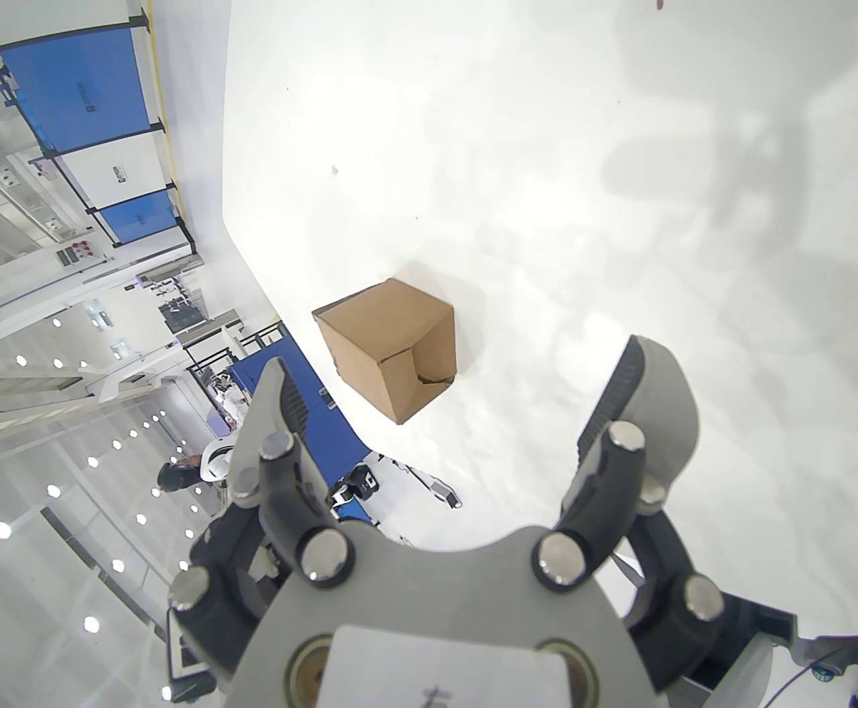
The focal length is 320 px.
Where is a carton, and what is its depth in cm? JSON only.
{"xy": [382, 335], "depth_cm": 24.8}
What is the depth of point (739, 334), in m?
0.14
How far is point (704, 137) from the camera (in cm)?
11.4
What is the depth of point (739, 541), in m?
0.19
